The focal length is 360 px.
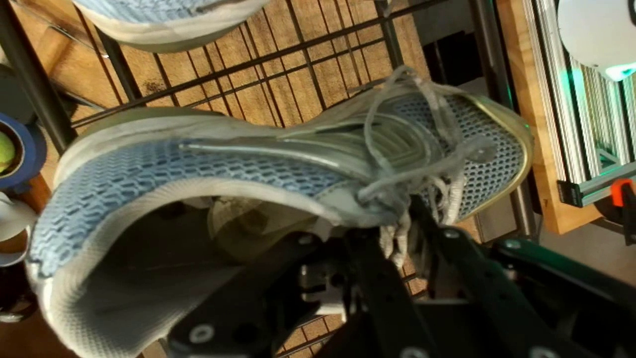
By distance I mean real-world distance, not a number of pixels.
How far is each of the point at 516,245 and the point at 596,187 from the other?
1.746 feet

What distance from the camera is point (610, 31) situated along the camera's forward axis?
16.62 inches

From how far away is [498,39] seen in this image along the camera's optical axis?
10.04 inches

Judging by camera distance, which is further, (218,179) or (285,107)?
(285,107)

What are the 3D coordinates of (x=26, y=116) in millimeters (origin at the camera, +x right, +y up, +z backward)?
(-375, 81, -465)

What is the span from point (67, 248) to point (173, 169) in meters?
0.039

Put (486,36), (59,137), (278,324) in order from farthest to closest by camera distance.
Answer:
1. (486,36)
2. (59,137)
3. (278,324)

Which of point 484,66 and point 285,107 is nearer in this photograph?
point 484,66

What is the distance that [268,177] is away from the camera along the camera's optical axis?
13.1cm

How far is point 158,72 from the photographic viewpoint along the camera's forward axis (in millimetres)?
517

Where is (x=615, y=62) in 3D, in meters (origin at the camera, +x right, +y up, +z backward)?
(0.360, 0.144, -0.446)

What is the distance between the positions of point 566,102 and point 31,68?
1.909ft

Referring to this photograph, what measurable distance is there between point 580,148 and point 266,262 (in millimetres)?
561

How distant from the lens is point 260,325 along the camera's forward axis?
0.087 metres

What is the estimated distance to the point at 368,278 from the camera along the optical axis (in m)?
0.096

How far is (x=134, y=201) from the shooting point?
0.120 m

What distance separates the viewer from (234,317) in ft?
0.287
